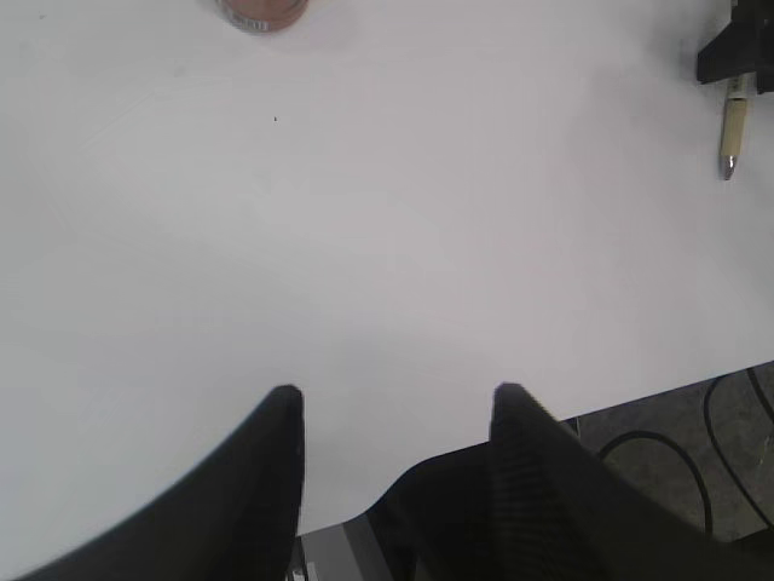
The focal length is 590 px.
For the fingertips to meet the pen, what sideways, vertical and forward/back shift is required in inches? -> 9.1 to the right / 1.0 up / 12.6 forward
